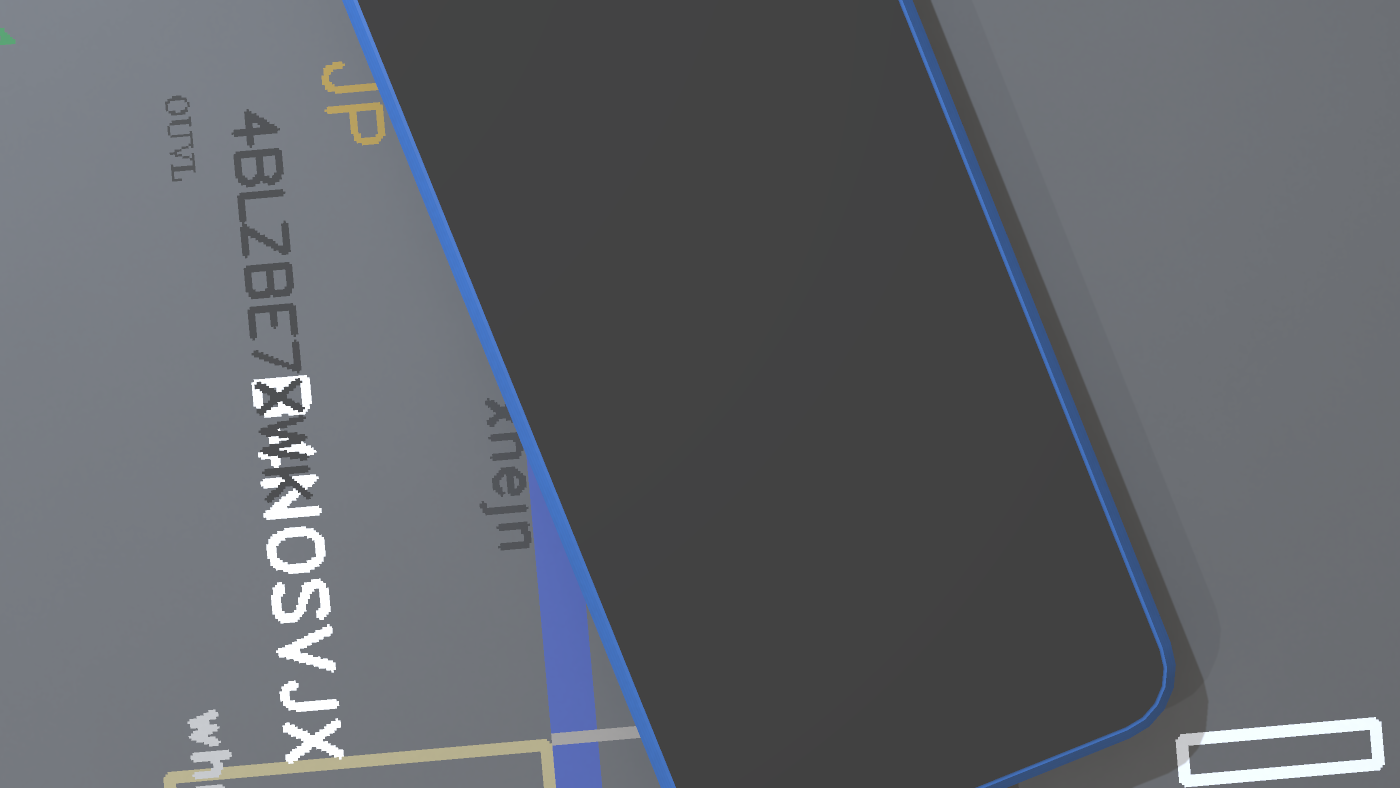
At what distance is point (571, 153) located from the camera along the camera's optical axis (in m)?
0.23

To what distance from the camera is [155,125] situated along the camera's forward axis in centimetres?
23.6

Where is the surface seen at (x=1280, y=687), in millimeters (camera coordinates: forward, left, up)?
(237, -77, -39)

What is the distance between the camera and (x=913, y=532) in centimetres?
22.8

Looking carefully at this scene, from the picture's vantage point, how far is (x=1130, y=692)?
22.8 cm

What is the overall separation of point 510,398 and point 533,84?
0.04 m

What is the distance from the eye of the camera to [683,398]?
8.98 inches

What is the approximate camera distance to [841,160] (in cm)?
22.8

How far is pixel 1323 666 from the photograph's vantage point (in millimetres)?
237

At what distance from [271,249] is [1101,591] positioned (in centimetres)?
11.8

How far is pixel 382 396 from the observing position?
237mm

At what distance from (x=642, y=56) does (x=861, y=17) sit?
2.9 cm

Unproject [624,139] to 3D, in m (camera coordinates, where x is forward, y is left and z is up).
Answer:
(0.228, 0.010, 0.033)

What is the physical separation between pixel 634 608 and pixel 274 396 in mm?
56

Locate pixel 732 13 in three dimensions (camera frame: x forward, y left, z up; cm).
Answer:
(22.8, -0.4, 4.9)

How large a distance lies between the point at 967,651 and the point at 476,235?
83 millimetres

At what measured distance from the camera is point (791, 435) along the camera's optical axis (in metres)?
0.23
